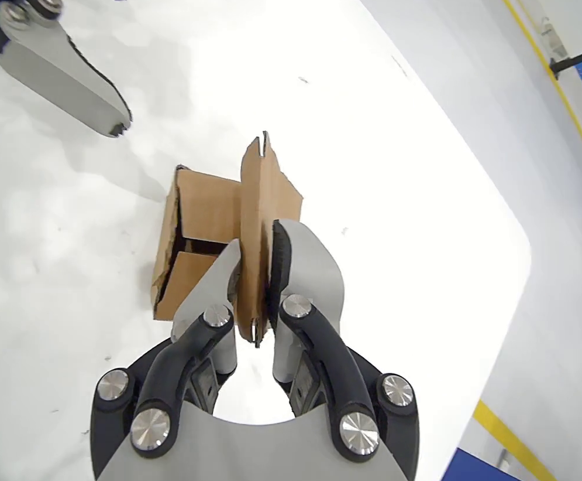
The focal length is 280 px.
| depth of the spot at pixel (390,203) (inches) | 13 |
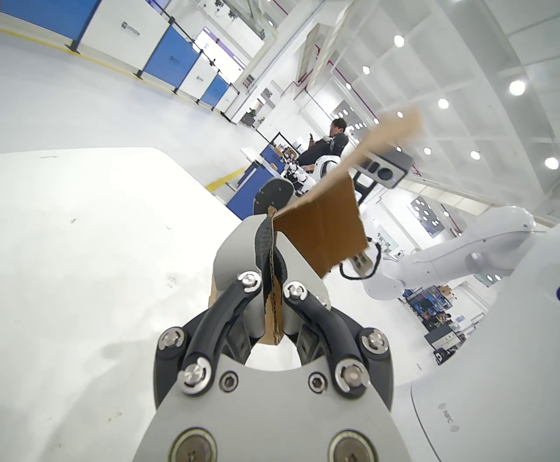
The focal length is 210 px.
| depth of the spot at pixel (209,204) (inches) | 25 |
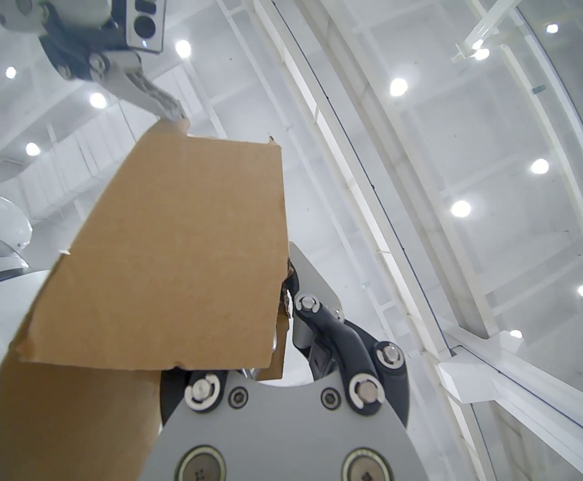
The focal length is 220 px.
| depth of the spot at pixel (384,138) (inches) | 174 |
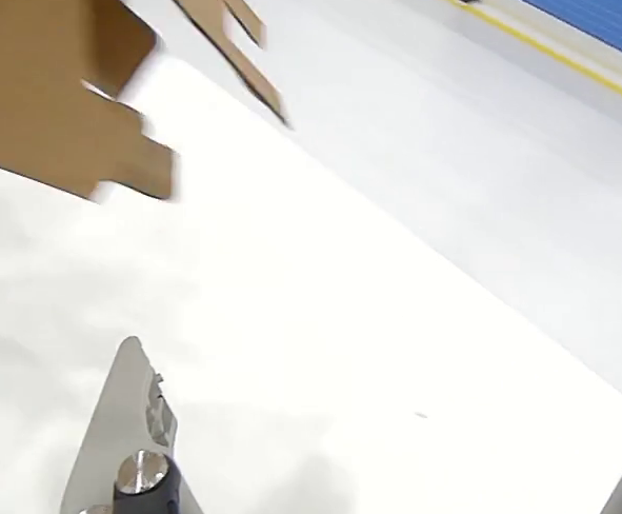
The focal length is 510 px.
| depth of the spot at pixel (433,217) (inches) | 58 |
